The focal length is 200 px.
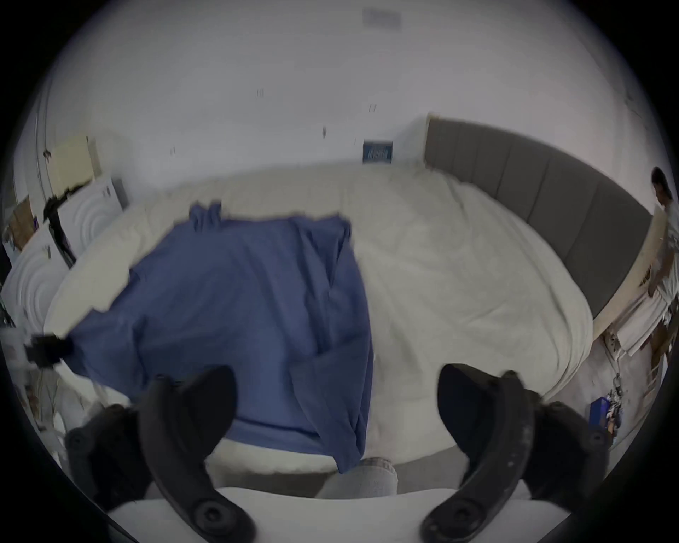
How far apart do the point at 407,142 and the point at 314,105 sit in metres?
0.574

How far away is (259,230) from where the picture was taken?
0.428 m

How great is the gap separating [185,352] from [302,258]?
247 millimetres

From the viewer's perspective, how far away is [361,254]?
0.366 meters

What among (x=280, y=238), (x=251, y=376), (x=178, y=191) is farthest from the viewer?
(x=178, y=191)

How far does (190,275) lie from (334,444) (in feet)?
1.245

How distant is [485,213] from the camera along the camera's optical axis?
47.4 centimetres

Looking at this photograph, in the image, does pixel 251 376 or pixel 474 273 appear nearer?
pixel 251 376

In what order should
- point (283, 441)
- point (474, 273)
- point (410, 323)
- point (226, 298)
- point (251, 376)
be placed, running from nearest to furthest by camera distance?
point (283, 441) < point (251, 376) < point (410, 323) < point (226, 298) < point (474, 273)

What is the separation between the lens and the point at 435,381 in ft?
0.661

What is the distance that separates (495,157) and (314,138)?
2.951 feet

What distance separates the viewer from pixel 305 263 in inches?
13.33

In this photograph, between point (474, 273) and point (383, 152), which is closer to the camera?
point (474, 273)

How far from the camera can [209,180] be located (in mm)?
882

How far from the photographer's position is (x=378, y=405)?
18.8 cm

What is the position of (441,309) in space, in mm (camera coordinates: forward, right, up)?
(277, 155, -57)

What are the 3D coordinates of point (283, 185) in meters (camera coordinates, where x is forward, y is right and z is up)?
(0.676, -0.208, 0.320)

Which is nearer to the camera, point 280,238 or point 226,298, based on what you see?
point 226,298

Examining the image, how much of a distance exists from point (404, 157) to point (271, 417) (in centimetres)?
131.8

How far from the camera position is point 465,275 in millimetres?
326

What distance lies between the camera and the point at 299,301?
0.291 m

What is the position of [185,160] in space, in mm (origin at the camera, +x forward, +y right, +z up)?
(883, -964, 701)

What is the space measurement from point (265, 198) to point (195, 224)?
23.1 centimetres
